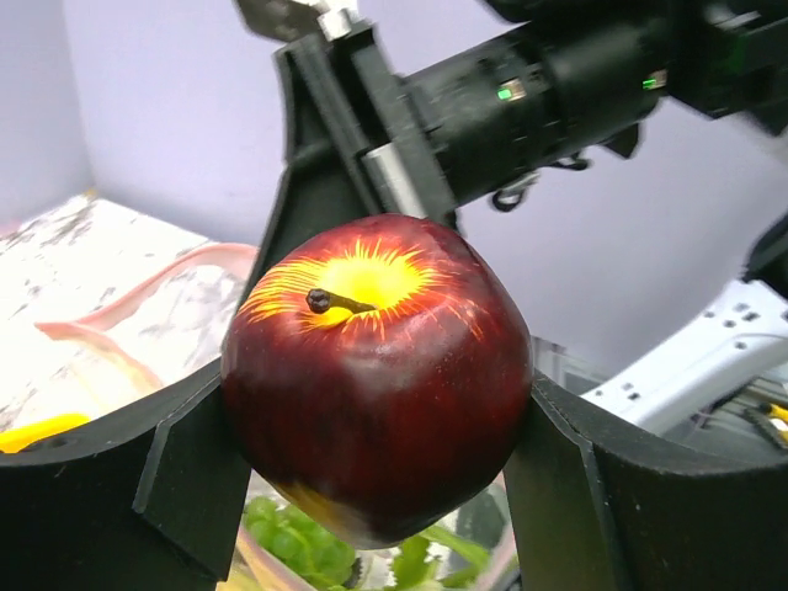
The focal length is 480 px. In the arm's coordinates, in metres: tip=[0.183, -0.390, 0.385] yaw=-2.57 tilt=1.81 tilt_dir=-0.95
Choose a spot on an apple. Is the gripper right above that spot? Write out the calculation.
Apple: at (378, 369)
Where the gripper would land: below the image
Offset right in the image ≈ -0.006 m
Offset up in the image ≈ -0.046 m, after correcting for the viewing angle (in raw pixels, the point is above the landing spot)
Image right, in the arm's axes = (cos(yaw), sin(yaw)) = (cos(-2.57), sin(-2.57)) = (-0.841, -0.541)
Image up, in the arm's axes = (-sin(yaw), cos(yaw)) = (0.541, -0.841)
Move = offset right × image right + offset up × image up = -0.006 × (-0.841, -0.541) + (-0.046) × (0.541, -0.841) = (-0.020, 0.042) m
New position = tip + move = (0.183, -0.390) + (-0.020, 0.042) = (0.163, -0.348) m
Length of the move = √((-0.020)² + 0.042²) = 0.047 m
Lined up (within 0.02 m)? 0.047 ≥ 0.02, so no
